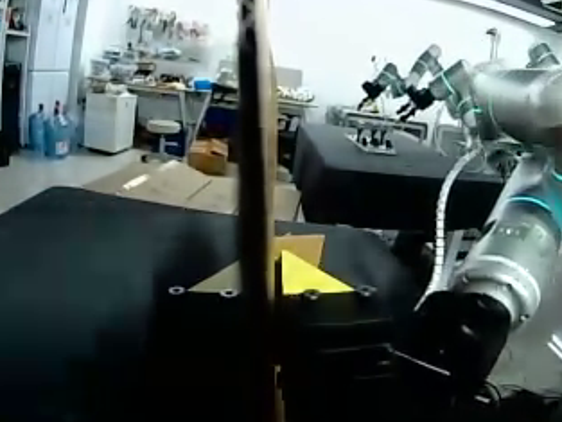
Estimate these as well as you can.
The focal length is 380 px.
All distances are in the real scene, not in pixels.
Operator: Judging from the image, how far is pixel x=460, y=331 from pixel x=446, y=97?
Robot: 1.32 m or so.
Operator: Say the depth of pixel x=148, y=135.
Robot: I'd estimate 4.12 m.
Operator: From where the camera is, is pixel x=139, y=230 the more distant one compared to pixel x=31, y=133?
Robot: No.
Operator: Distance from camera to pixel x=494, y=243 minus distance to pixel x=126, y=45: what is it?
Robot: My estimate is -4.05 m.
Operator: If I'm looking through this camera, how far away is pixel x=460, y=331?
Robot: Around 0.25 m.
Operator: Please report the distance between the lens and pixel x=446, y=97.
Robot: Roughly 1.35 m.
